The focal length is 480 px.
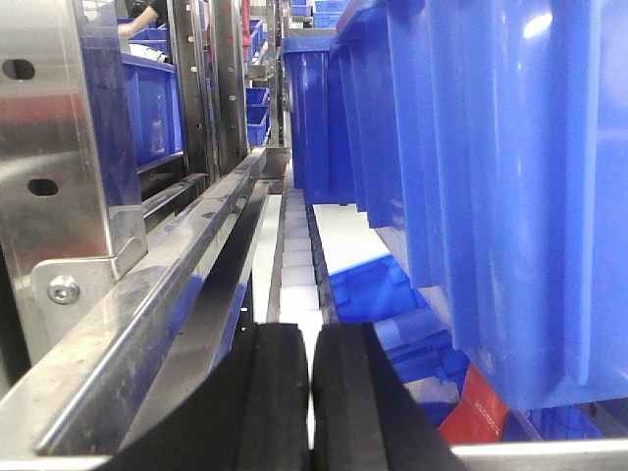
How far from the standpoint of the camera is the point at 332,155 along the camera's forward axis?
54.1cm

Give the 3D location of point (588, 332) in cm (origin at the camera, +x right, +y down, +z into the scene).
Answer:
(9.8, 4.0, 16.6)

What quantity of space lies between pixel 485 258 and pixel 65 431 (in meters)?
0.172

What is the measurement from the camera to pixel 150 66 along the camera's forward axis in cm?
77.6

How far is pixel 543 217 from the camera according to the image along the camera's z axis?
16.5 cm

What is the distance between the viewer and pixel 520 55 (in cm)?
15.2

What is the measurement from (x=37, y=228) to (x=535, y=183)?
0.728 feet

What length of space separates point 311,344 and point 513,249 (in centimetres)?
13.9

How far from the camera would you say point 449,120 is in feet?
0.629

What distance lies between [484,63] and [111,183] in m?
0.182

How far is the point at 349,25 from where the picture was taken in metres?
0.325

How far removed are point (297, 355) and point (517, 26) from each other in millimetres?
122

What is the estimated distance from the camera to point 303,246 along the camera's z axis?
44.8 centimetres

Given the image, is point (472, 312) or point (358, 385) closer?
point (358, 385)

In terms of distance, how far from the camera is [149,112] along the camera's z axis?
31.26 inches

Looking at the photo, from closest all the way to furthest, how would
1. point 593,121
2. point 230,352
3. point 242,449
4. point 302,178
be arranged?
point 242,449, point 230,352, point 593,121, point 302,178

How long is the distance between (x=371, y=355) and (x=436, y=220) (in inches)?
5.31

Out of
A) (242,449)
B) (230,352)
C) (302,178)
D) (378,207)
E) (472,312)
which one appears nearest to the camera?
(242,449)

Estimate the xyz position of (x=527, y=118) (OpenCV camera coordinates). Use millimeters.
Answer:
(73, -31, 157)

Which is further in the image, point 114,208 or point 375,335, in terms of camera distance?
point 114,208

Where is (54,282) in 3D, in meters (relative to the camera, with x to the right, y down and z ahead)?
(-0.125, 0.034, 0.250)

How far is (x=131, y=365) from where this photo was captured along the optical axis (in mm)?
237
